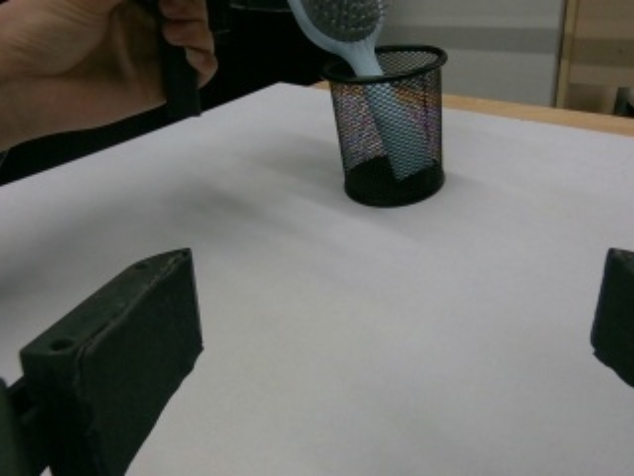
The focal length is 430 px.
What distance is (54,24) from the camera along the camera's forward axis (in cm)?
27.1

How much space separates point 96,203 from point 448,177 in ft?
1.073

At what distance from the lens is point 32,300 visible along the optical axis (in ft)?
1.016

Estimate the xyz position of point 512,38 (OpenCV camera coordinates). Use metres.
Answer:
(0.632, -0.645, 1.333)

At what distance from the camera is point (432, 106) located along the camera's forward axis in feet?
0.958

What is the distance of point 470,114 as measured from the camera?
44.9 centimetres

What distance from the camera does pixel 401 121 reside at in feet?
0.943

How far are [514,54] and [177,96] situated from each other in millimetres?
1365

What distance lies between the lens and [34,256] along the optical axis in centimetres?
36.0

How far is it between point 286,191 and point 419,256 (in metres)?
0.151

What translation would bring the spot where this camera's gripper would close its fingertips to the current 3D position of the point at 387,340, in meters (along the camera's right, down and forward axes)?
(0.017, 0.046, 0.107)

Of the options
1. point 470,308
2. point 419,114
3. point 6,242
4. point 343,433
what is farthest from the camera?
point 6,242

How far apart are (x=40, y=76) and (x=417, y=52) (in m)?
0.256

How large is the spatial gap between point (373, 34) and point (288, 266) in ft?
0.606

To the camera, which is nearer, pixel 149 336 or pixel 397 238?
pixel 149 336

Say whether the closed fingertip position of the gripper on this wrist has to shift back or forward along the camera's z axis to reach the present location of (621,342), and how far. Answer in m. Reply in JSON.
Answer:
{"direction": "back", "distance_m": 0.030}

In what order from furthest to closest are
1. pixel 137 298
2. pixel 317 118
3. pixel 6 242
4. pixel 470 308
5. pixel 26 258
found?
pixel 317 118 → pixel 6 242 → pixel 26 258 → pixel 470 308 → pixel 137 298

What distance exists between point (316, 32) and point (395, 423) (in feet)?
0.875

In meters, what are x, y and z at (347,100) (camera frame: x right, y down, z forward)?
(0.021, -0.093, 0.291)

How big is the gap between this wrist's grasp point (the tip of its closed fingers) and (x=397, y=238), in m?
0.181

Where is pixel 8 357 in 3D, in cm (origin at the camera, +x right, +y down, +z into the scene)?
(-17.7, 6.9, 26.5)

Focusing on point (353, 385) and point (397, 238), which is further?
point (397, 238)

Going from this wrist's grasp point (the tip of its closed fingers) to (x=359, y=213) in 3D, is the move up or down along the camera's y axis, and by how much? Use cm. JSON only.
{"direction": "up", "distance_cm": 2.5}

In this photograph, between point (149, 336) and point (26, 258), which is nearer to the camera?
point (149, 336)

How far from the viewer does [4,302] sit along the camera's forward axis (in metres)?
0.314

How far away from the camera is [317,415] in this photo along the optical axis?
19.2cm

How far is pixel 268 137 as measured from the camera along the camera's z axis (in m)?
0.493
